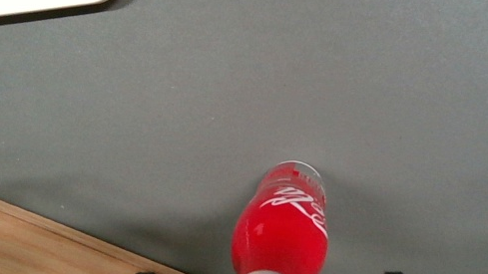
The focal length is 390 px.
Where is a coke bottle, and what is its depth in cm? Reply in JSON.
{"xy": [279, 237], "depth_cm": 18.5}
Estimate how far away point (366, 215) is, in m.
0.317
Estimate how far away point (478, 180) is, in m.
0.309
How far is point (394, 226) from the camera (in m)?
0.317
